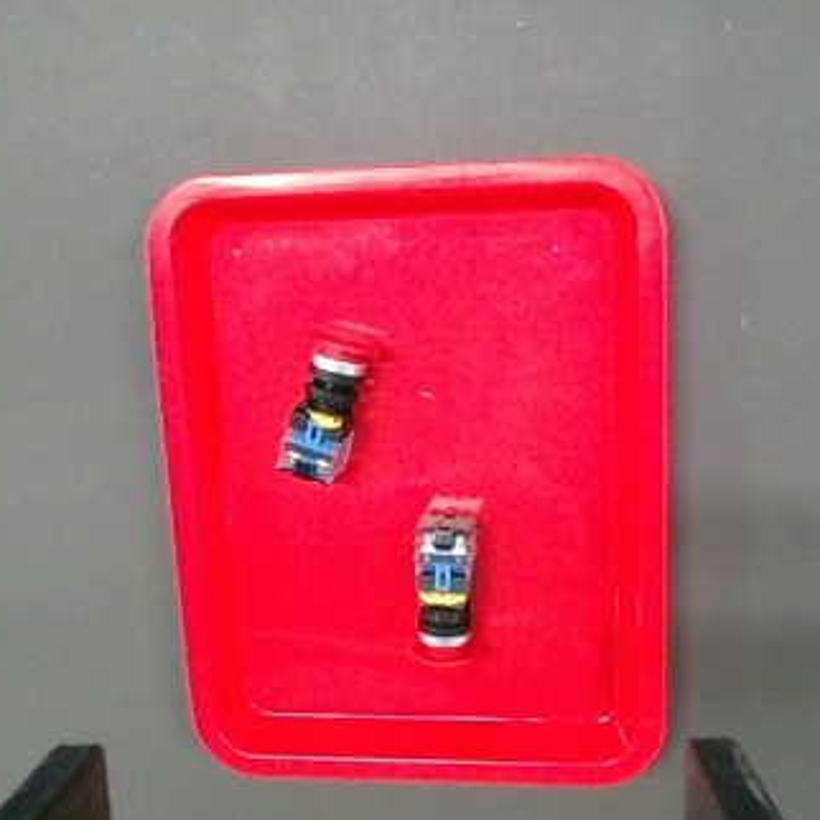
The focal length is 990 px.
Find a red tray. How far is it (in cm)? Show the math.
Pixel: (510, 281)
Edge pixels: (407, 169), (407, 775)
Apparent size = 775 - 169 = 606 px
Actual size ≈ 32.7 cm
Depth = focal length × actual size / apparent size = 990 × 32.7 / 606 = 53.4 cm
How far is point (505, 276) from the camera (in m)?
0.514
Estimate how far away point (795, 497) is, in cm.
52.0
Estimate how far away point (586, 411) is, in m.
0.524
